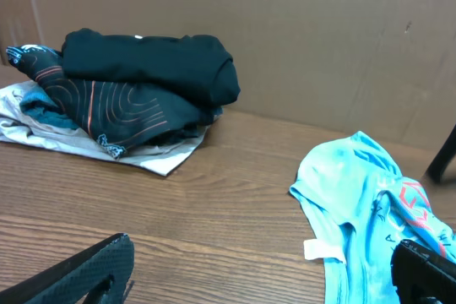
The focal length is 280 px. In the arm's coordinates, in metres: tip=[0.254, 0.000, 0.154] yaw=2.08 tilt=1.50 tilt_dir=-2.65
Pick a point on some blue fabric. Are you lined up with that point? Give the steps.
Blue fabric: at (40, 108)
Spot straight below the gripper: below the image
Error right in the image ≈ -0.271 m
Error up in the image ≈ 0.265 m
Image right, in the arm's axes = (cos(yaw), sin(yaw)) = (cos(2.08), sin(2.08)) = (-0.487, 0.873)
Image up, in the arm's axes = (-sin(yaw), cos(yaw)) = (-0.873, -0.487)
Move = error right × image right + error up × image up = -0.271 × (-0.487, 0.873) + 0.265 × (-0.873, -0.487) = (-0.099, -0.366) m
Target = tip + move = (0.254, 0.000) + (-0.099, -0.366) = (0.155, -0.366) m
Length of the move = √((-0.099)² + (-0.366)²) = 0.379 m
Lined up (within 0.02 m)? 0.379 ≥ 0.02, so no
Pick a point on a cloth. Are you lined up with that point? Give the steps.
Cloth: at (186, 64)
Spot straight below the gripper: below the image
Error right in the image ≈ -0.106 m
Error up in the image ≈ 0.329 m
Image right, in the arm's axes = (cos(yaw), sin(yaw)) = (cos(2.08), sin(2.08)) = (-0.487, 0.873)
Image up, in the arm's axes = (-sin(yaw), cos(yaw)) = (-0.873, -0.487)
Move = error right × image right + error up × image up = -0.106 × (-0.487, 0.873) + 0.329 × (-0.873, -0.487) = (-0.236, -0.253) m
Target = tip + move = (0.254, 0.000) + (-0.236, -0.253) = (0.018, -0.253) m
Length of the move = √((-0.236)² + (-0.253)²) = 0.346 m
Lined up (within 0.02 m)? 0.346 ≥ 0.02, so no
